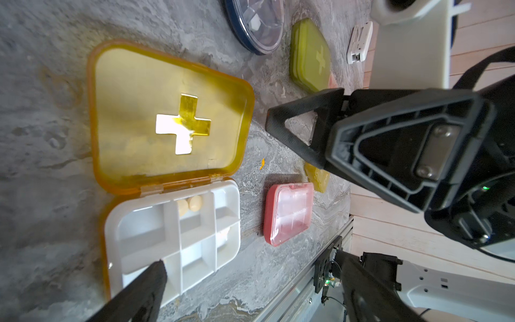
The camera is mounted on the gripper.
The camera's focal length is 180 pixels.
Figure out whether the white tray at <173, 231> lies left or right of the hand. Left, no doubt.
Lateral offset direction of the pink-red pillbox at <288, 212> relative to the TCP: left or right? Should be right.
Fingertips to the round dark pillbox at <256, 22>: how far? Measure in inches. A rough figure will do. Distance is 7 in.
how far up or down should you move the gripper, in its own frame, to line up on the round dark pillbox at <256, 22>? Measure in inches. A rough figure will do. You'd move 5 in up.
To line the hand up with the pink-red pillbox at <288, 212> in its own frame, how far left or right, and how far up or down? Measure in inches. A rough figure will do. The gripper should go 2 in right and 2 in down.
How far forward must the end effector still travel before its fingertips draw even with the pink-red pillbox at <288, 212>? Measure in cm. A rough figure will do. 11 cm.
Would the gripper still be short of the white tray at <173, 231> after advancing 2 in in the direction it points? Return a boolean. false
